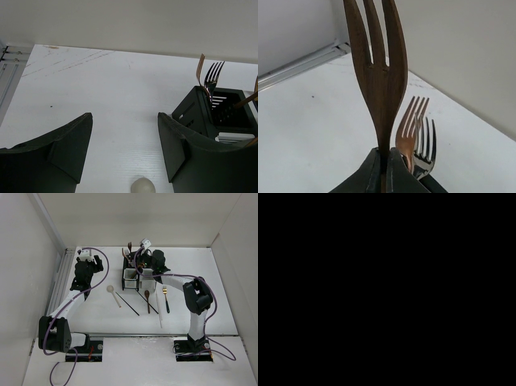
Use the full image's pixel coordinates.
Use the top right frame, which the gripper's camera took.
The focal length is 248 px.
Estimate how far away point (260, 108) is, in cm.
50.3
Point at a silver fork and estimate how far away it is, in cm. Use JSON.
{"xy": [427, 148], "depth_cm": 23.1}
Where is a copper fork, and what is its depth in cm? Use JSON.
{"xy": [409, 130], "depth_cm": 24.5}
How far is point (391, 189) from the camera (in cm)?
8.4
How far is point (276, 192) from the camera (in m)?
0.374
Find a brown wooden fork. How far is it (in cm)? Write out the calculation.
Position in the image: (375, 64)
Opposite edges: (362, 93), (406, 86)
Span in the image = √((406 − 362)² + (93 − 86)²) = 45 px
Actual span ≈ 2.2 cm
Depth = focal length × actual span ÷ span in the image = 248 × 2.2 ÷ 45 = 12.1 cm
